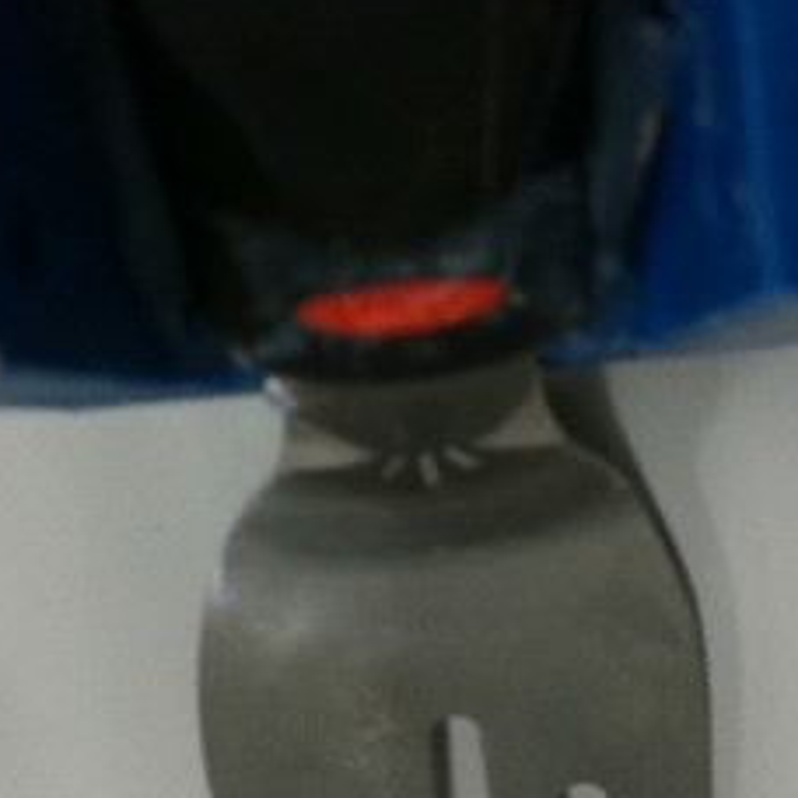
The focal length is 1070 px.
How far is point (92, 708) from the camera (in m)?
0.095
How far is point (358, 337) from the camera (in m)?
0.049
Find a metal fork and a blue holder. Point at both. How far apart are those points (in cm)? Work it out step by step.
Metal fork: pixel (453, 582), depth: about 8.4 cm
Blue holder: pixel (796, 134), depth: about 3.5 cm
Difference in the image plane: about 2.6 cm
Depth difference = 8.4 - 3.5 = 4.9 cm
Straight-line distance = sqrt(difference in the image plane^2 + depth difference^2) = sqrt(2.6^2 + 4.9^2) = 5.5 cm
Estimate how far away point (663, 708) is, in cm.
8.7
